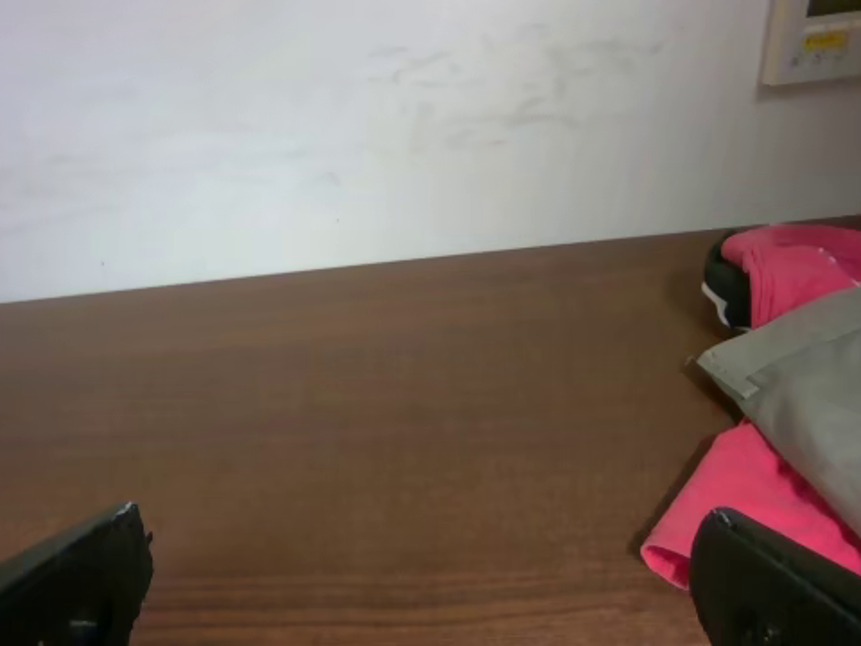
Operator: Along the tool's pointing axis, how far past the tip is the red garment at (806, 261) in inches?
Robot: 13.0
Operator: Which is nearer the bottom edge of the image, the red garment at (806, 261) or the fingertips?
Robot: the fingertips
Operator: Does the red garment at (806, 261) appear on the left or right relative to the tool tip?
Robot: right
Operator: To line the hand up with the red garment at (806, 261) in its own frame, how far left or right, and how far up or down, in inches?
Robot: 11.0 right and 2.5 down
